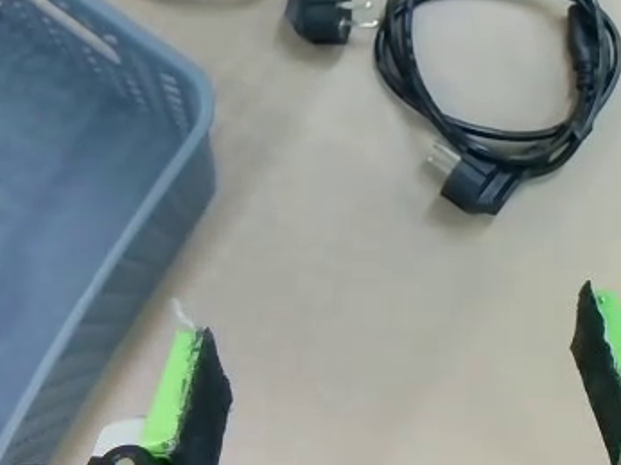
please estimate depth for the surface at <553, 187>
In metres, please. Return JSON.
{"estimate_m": 0.386}

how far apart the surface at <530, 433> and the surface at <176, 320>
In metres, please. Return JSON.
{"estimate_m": 0.218}

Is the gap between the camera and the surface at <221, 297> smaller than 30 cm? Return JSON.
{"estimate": false}

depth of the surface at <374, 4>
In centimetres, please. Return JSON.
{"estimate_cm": 39.8}

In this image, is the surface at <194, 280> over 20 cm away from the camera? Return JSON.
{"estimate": true}

